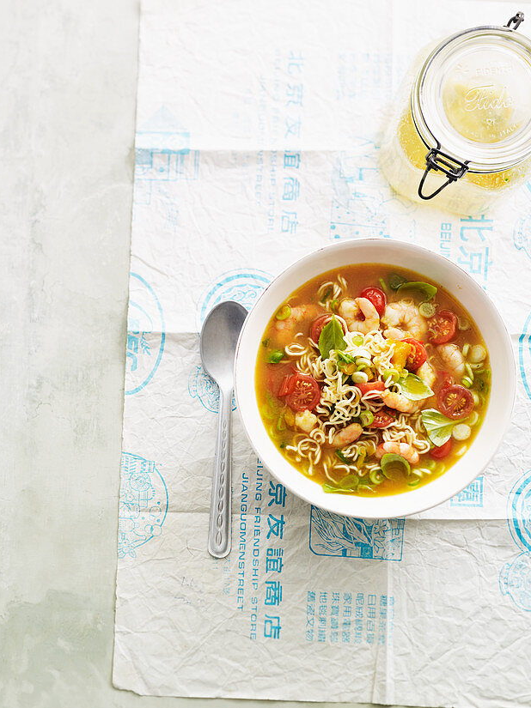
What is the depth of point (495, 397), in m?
0.78
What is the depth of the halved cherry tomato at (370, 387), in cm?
76.7
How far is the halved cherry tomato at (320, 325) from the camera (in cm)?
78.9
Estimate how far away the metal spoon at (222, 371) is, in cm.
83.9
